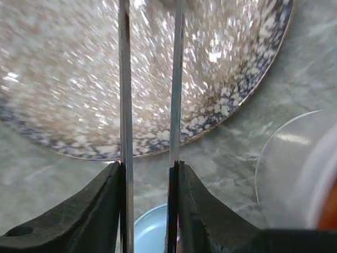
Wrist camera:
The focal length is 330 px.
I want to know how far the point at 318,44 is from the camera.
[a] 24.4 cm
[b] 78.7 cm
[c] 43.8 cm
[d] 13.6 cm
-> a
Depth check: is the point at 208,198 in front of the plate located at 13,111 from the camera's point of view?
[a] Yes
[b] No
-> a
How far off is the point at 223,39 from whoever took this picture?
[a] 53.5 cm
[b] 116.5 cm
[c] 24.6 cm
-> c
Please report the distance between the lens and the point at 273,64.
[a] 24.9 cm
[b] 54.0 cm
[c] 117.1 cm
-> a
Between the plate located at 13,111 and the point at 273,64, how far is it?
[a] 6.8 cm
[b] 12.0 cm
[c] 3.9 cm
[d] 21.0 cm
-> d
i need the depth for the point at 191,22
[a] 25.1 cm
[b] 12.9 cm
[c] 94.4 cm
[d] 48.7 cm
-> a
